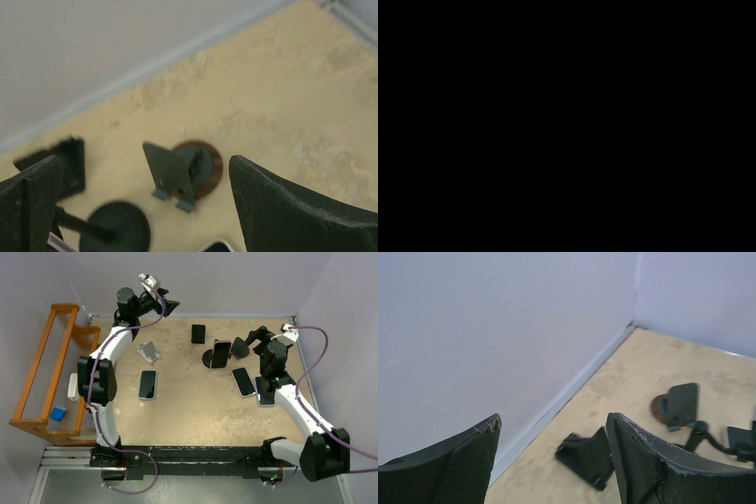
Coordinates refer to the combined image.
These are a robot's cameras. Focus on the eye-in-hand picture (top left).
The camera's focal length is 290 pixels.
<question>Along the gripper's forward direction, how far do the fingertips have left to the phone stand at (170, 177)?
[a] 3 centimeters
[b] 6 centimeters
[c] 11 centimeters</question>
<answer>[c] 11 centimeters</answer>
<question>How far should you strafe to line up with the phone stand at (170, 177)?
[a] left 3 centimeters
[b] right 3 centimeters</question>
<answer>[b] right 3 centimeters</answer>
